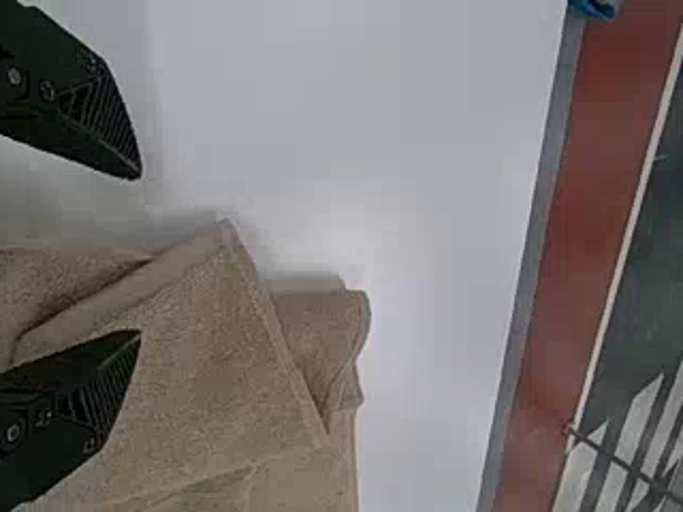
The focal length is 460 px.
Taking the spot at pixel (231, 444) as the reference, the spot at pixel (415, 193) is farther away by 5.8 centimeters.
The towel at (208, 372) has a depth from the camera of 27.3 centimeters.
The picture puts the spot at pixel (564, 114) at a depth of 191.1 centimeters.
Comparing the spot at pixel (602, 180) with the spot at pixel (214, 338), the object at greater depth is the spot at pixel (602, 180).
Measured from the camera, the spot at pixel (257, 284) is 26.6 centimeters away.
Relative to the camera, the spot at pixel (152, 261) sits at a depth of 23.6 centimeters.
